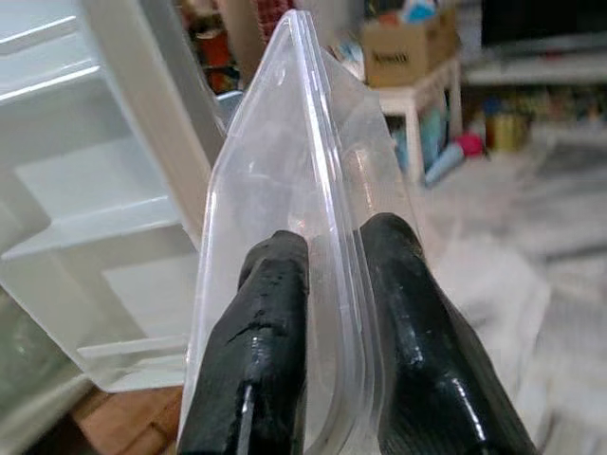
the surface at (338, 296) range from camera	80 mm.
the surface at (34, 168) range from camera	540 mm.
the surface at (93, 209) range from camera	573 mm.
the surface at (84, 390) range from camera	808 mm.
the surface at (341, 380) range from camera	74 mm.
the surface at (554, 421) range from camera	770 mm.
